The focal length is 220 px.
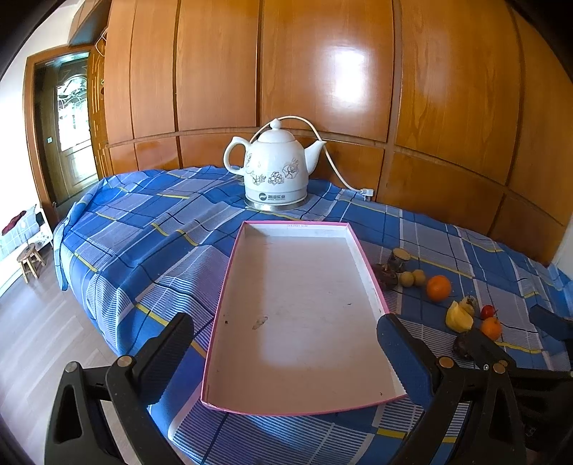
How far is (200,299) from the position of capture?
0.815ft

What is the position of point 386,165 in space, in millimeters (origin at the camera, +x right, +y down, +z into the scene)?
(269, -223, 509)

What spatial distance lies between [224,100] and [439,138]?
64.3cm

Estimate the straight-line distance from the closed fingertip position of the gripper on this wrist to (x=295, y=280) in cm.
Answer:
17.0

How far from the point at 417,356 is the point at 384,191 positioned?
22.29 inches

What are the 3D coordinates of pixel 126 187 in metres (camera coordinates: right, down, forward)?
(-0.580, -0.230, 0.634)

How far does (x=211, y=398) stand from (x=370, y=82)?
2.168 ft

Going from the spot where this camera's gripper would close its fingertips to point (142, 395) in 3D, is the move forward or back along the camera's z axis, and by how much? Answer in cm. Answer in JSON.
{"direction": "back", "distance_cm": 7.8}

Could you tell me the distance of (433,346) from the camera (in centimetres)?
21.0

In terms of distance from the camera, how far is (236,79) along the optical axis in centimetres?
51.6

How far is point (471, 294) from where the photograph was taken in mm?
280

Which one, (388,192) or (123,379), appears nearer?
(123,379)

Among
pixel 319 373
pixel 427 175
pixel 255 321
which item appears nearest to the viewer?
pixel 319 373

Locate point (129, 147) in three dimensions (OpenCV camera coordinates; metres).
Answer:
(-0.825, -0.542, 0.862)

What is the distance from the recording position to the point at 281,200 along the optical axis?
467 millimetres

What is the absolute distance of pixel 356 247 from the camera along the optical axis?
322 mm

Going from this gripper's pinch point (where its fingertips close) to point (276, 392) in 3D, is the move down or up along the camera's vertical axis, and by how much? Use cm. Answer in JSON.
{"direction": "down", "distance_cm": 9.9}

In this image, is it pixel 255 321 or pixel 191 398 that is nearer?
pixel 191 398

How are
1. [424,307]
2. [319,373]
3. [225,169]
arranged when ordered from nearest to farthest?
[319,373] → [424,307] → [225,169]

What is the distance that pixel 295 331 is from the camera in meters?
0.234

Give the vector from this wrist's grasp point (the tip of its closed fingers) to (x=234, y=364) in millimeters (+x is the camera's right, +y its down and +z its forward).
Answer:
(-50, 81, 66)

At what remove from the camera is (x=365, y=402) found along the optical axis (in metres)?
0.163

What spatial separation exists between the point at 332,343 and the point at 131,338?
0.247 m

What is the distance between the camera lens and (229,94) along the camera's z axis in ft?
1.818

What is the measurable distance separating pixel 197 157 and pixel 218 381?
2.576ft

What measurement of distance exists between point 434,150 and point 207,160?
0.741m
